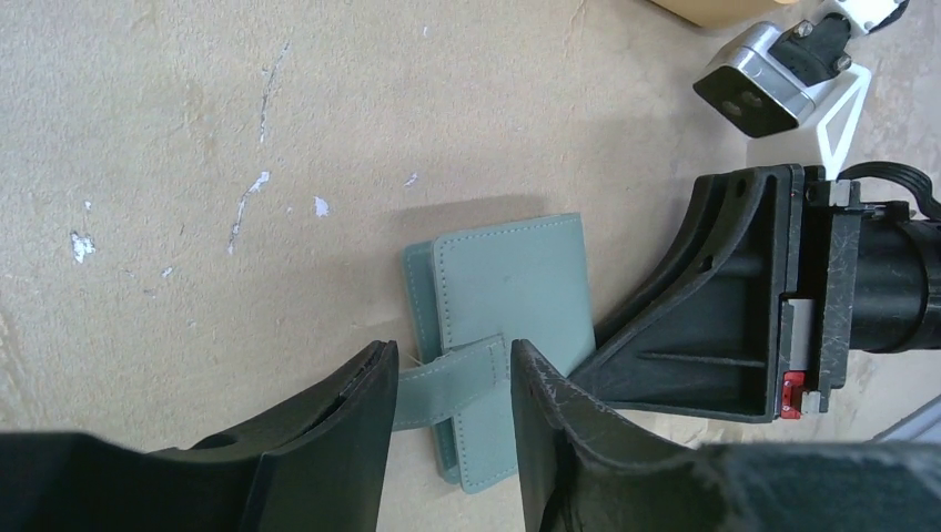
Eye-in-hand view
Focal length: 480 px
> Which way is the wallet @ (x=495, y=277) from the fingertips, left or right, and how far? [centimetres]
1.5 centimeters to the right
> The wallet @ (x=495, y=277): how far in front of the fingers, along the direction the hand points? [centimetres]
around 3.9 centimeters
